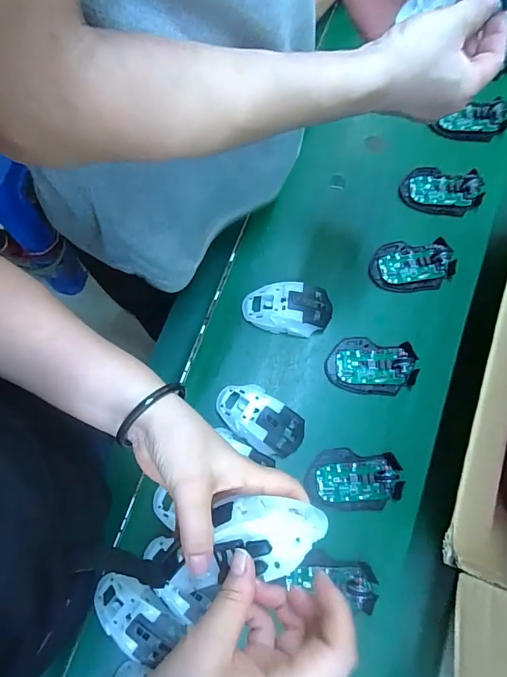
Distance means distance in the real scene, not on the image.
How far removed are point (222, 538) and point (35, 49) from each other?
0.28m

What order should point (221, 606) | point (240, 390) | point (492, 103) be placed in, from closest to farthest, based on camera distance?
point (221, 606) < point (240, 390) < point (492, 103)

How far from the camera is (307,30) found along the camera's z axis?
0.38 meters

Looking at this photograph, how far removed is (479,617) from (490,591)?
27mm

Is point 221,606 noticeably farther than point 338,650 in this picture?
Yes

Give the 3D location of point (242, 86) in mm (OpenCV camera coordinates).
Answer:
(-8, -160, 273)

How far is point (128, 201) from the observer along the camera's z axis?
0.40 metres

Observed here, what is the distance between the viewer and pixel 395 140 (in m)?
0.66

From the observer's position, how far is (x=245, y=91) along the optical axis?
27.5cm

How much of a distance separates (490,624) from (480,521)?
18.5 cm

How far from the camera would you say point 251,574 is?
0.753 ft

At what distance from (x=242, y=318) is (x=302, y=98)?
303mm

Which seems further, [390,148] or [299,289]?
[390,148]

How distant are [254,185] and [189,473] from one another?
1.220ft

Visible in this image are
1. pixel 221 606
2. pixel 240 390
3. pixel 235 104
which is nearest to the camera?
pixel 221 606

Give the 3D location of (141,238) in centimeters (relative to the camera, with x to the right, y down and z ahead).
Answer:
(-12.3, -10.8, 44.5)

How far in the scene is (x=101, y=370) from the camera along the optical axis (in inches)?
10.90

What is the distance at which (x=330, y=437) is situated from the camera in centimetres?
52.5

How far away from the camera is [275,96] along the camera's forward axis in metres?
0.28

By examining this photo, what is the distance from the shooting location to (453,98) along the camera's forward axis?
34.5 centimetres

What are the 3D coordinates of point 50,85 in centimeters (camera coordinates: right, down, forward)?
(-10.4, -12.7, 21.0)

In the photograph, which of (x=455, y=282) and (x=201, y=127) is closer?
(x=201, y=127)

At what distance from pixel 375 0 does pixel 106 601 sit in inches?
26.91
